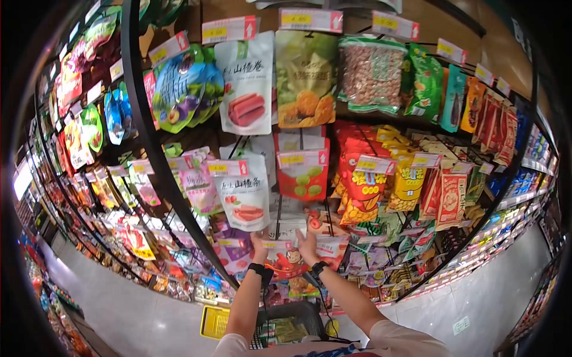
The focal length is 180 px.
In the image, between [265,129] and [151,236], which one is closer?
[265,129]

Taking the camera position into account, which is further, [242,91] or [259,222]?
[259,222]

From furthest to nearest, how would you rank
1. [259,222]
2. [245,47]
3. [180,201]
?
[259,222] → [180,201] → [245,47]

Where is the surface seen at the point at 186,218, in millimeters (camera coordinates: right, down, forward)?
(-298, 89, 443)

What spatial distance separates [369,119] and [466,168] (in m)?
0.39

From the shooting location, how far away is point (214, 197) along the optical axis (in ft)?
1.64

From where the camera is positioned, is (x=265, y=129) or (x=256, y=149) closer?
(x=265, y=129)

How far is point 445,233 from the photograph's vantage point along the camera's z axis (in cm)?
81.0

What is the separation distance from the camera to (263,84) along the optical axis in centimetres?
31.3

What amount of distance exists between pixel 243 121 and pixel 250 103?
0.137ft

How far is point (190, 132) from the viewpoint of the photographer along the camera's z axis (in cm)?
57.4

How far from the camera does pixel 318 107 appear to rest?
0.39 metres

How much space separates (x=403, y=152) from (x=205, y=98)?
0.50m

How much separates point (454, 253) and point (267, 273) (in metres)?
1.06

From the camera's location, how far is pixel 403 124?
1.942 feet

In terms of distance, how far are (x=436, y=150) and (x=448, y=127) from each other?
0.12 meters

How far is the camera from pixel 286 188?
64.0 cm

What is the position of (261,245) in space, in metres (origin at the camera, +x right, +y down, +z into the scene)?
(-0.107, 0.193, 0.583)

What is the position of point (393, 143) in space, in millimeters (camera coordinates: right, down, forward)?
(297, -128, 475)

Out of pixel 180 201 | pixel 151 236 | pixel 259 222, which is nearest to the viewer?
pixel 180 201

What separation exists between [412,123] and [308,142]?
1.515 feet

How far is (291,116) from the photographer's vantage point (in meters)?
0.39

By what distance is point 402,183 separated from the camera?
1.435ft
